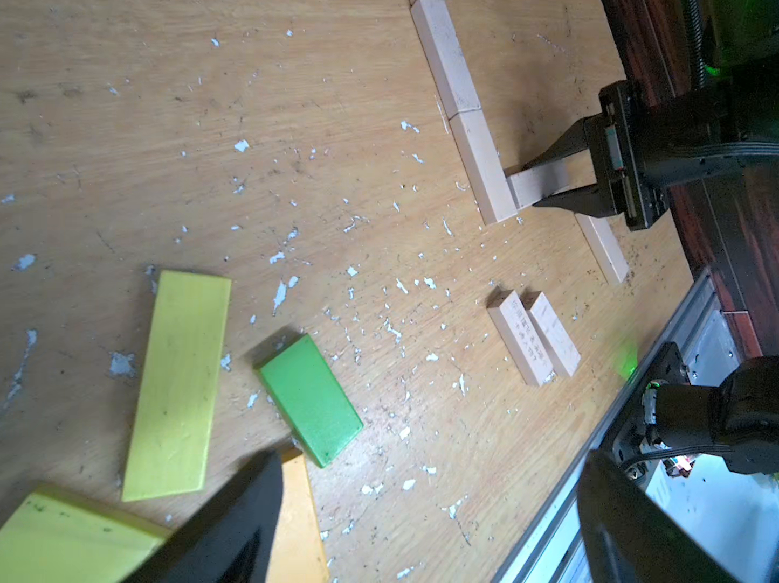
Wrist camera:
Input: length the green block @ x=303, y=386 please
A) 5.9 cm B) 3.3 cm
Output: A)
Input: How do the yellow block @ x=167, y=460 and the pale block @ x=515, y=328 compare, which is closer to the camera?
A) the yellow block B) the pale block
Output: A)
